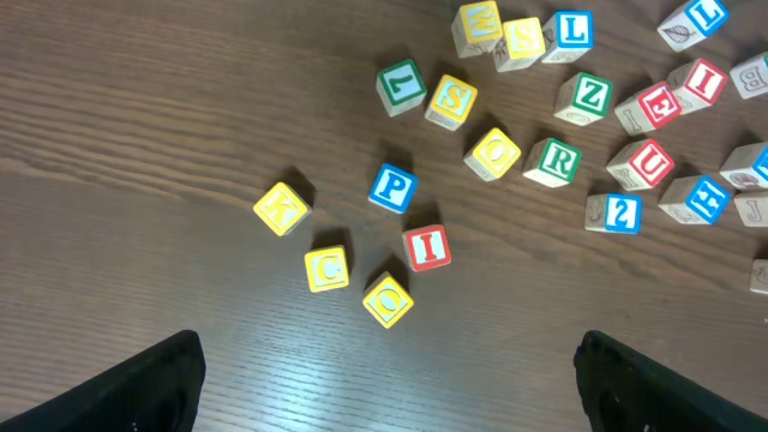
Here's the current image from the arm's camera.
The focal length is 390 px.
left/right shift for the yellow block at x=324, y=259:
left 4.6 centimetres
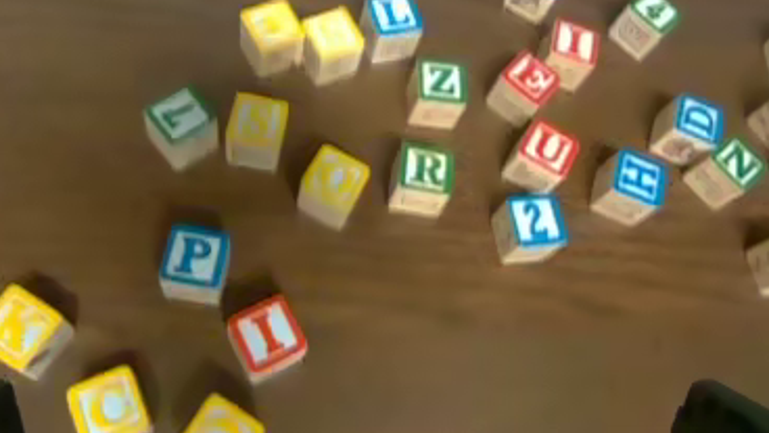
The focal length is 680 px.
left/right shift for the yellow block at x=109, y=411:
left 10.4 centimetres
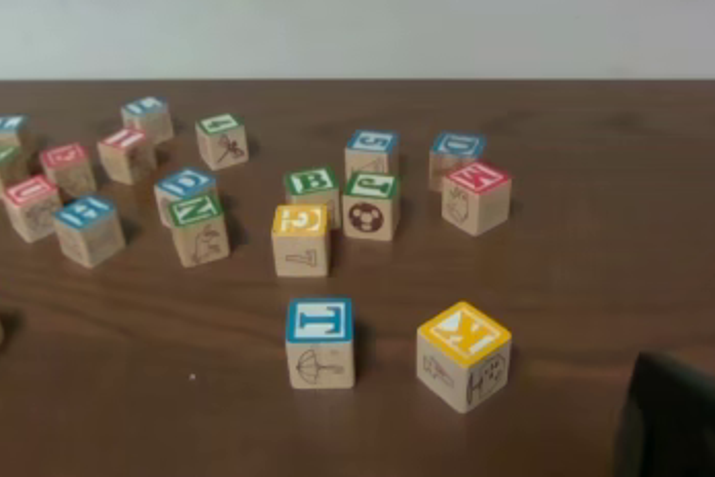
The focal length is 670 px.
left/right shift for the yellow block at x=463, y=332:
right 8.4 centimetres
